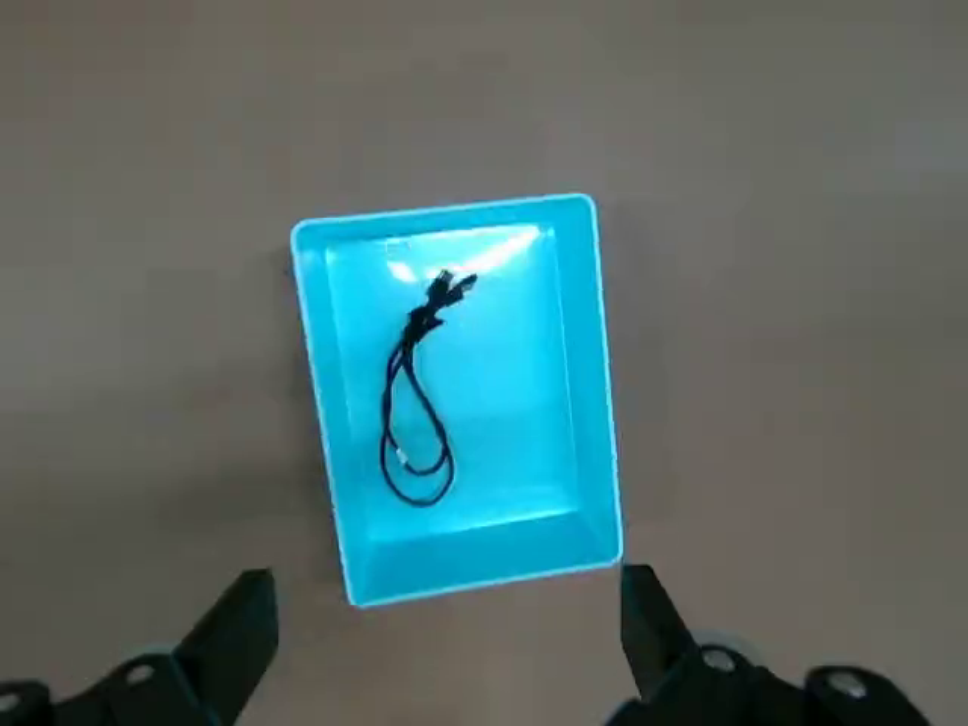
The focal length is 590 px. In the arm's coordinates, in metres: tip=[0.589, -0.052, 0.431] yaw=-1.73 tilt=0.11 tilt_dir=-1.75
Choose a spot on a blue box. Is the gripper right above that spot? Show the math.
Blue box: at (511, 374)
Where the gripper would land: (429, 370)
Error right in the image ≈ 0.081 m
Error up in the image ≈ -0.005 m
Image right, in the arm's axes = (cos(yaw), sin(yaw)) = (cos(-1.73), sin(-1.73)) = (-0.159, -0.987)
Image up, in the arm's axes = (-sin(yaw), cos(yaw)) = (0.987, -0.159)
Move = error right · image right + error up · image up = 0.081 · (-0.159, -0.987) + (-0.005) · (0.987, -0.159) = (-0.018, -0.079) m
New position = tip + move = (0.589, -0.052) + (-0.018, -0.079) = (0.571, -0.131) m
Distance to move = √((-0.018)² + (-0.079)²) = 0.081 m
Lined up (within 0.02 m)? 0.081 ≥ 0.02, so no
